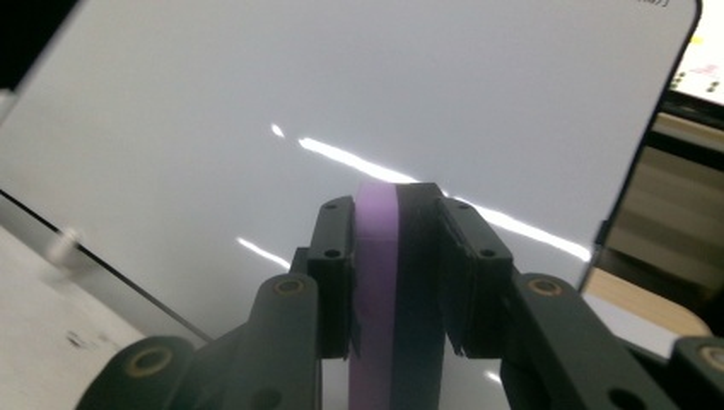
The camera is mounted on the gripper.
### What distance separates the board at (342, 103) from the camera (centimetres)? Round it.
The camera is 22 centimetres from the board at (342, 103).

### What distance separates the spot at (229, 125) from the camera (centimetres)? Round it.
The camera is 23 centimetres from the spot at (229, 125).

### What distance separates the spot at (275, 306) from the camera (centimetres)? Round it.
The camera is 6 centimetres from the spot at (275, 306).

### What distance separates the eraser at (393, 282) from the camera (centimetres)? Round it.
The camera is 10 centimetres from the eraser at (393, 282).

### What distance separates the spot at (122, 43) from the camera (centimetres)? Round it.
The camera is 27 centimetres from the spot at (122, 43).

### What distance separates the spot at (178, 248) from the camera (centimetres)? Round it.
The camera is 22 centimetres from the spot at (178, 248).

